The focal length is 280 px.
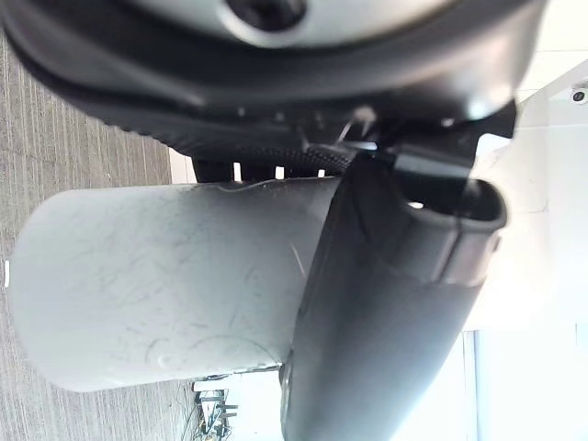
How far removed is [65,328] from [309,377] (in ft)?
0.247

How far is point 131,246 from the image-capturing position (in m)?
0.089

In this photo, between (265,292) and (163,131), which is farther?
(265,292)

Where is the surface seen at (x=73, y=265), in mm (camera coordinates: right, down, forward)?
(-74, 11, 88)

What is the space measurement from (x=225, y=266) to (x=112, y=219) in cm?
4.1

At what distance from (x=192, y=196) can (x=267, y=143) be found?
0.042m

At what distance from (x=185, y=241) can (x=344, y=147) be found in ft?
0.191

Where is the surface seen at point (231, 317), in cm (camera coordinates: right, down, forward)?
(-2.3, 2.6, 8.5)

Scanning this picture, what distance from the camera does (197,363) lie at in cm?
8.4

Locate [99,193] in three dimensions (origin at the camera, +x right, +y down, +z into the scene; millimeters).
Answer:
(-71, -13, 96)

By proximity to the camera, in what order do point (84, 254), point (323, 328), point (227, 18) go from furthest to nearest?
point (84, 254) > point (323, 328) > point (227, 18)

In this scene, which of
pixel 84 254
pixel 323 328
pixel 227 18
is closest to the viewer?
pixel 227 18

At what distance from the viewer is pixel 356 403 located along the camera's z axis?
0.067 m

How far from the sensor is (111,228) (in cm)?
9.1

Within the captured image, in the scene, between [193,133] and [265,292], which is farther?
[265,292]

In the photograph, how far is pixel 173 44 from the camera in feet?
0.148

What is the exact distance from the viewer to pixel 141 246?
89 mm

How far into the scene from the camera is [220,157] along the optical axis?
0.094m

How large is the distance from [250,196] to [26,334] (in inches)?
3.13

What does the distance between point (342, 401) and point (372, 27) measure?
76 mm

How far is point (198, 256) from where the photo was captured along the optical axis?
0.088 metres

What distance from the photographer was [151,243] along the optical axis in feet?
0.291

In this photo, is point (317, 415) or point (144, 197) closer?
point (317, 415)
